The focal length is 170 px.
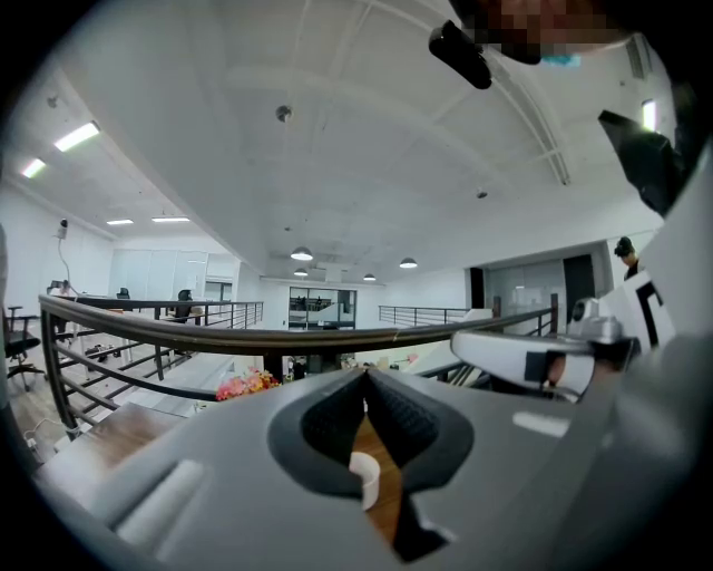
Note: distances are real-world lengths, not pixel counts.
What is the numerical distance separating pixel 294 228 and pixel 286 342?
5059 mm

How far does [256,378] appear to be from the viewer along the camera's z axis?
344mm

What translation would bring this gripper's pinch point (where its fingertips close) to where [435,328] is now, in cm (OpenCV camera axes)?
(32.1, 14.2, 59.0)

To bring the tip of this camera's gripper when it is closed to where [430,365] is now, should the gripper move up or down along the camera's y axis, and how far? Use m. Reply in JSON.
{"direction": "down", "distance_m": 1.264}

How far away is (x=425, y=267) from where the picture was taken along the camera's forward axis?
561.8 centimetres

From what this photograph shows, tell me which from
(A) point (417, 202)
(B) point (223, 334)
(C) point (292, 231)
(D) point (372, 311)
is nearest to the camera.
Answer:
(B) point (223, 334)

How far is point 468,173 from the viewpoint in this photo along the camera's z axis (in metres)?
2.504

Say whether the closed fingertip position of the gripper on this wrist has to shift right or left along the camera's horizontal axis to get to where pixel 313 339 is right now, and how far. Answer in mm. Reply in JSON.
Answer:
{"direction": "left", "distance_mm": 158}

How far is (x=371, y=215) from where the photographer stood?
4.269 meters

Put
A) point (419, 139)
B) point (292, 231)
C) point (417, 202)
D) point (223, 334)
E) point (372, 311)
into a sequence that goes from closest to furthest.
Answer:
point (223, 334) < point (419, 139) < point (417, 202) < point (292, 231) < point (372, 311)

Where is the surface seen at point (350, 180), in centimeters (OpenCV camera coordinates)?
(-21.2, -207.8, 301.0)

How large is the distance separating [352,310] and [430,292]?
3.302 m

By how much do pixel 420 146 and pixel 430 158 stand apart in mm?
329

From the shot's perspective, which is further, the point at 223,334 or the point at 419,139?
the point at 419,139

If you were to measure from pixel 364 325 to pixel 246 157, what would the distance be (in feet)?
21.393

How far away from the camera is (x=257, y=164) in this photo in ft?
7.816

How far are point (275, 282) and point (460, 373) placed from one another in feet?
22.203

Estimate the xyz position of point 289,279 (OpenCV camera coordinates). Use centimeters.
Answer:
(-289.3, -21.7, 643.2)

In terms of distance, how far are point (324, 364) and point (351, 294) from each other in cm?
352.5

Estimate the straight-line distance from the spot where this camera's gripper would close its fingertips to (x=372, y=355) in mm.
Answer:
8408

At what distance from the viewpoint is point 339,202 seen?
3.727 metres

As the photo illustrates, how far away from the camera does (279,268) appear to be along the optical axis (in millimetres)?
6438

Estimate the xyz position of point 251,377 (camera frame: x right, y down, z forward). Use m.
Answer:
(-0.271, 0.229, 0.340)

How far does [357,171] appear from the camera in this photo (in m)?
2.772

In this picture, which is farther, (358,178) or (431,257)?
(431,257)

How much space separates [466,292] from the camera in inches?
171.67
